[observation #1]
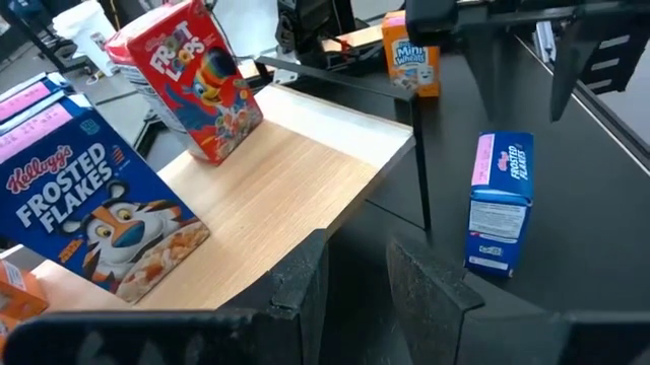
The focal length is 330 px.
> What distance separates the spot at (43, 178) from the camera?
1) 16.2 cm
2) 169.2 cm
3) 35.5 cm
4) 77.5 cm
1)
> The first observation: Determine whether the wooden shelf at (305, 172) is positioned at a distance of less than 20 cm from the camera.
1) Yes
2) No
2)
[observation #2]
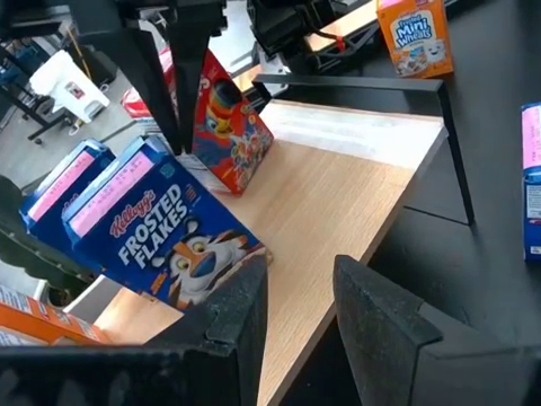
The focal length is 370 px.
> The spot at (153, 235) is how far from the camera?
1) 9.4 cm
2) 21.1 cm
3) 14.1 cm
2)
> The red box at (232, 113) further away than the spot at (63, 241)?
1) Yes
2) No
1)
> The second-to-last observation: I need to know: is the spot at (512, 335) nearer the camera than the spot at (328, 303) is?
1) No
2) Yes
2)
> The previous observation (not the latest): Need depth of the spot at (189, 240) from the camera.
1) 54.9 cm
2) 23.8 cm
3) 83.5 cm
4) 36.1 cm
2)
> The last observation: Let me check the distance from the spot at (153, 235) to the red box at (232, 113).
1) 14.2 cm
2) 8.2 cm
1)
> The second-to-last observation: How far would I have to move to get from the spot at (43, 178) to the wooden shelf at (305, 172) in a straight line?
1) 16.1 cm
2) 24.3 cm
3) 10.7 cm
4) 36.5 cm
1)
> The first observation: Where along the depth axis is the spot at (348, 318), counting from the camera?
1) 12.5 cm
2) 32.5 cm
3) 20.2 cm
2)
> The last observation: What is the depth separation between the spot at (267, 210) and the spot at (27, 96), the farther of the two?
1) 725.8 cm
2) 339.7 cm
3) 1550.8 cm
2)
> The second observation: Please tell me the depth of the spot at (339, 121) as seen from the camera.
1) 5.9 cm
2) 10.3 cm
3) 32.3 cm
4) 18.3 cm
3)
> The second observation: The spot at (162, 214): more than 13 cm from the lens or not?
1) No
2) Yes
2)
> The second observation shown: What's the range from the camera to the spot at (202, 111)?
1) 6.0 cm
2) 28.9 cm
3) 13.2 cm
2)
